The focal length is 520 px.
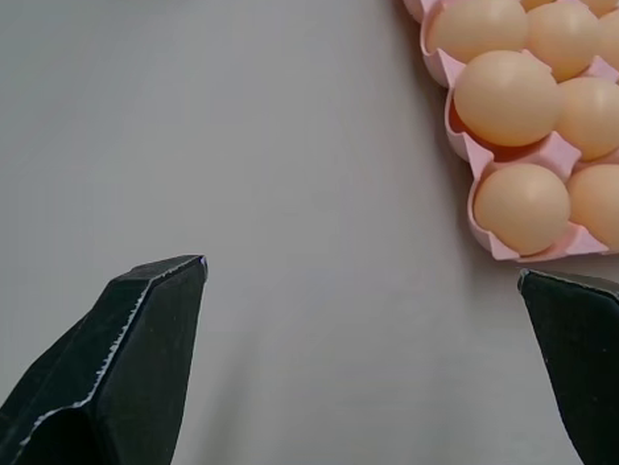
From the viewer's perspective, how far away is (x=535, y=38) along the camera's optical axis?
0.26 metres

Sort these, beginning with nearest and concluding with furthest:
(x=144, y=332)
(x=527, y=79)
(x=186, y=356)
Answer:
1. (x=144, y=332)
2. (x=186, y=356)
3. (x=527, y=79)

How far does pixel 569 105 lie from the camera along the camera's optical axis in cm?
23.7

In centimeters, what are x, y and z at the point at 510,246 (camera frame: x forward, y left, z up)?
(21.3, -8.4, -0.6)

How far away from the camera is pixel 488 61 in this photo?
0.739 ft

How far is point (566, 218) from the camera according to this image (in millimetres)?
218

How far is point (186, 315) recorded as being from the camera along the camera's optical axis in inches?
3.65

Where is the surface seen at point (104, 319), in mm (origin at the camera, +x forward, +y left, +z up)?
(68, 27, -11)

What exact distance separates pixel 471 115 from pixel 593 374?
0.560 ft

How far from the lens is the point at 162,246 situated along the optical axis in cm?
20.6

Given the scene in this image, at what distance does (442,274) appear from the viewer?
22.9 cm

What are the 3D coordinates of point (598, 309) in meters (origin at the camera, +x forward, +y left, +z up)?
(0.074, -0.043, -0.011)

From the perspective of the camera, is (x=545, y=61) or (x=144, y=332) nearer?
(x=144, y=332)

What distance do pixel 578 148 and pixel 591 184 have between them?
20 mm

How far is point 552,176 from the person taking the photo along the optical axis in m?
0.21

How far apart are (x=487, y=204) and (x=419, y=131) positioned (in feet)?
0.22

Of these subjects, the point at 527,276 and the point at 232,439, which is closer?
the point at 527,276

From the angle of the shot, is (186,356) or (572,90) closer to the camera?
(186,356)

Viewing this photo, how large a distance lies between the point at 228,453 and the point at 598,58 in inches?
10.35

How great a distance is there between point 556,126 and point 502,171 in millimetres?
43

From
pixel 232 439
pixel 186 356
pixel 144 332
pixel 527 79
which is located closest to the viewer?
pixel 144 332

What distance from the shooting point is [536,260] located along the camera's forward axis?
22.3cm

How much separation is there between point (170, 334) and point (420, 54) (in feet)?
0.83
